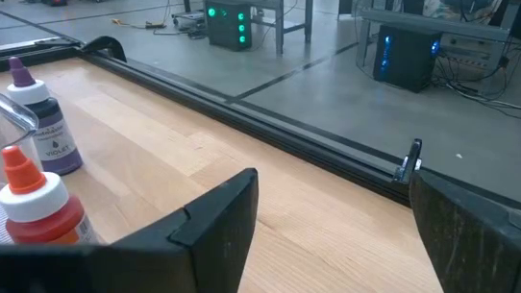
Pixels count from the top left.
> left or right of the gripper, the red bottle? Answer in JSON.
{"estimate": "left"}
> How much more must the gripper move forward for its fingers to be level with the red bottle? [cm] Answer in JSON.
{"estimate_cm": 4.8}
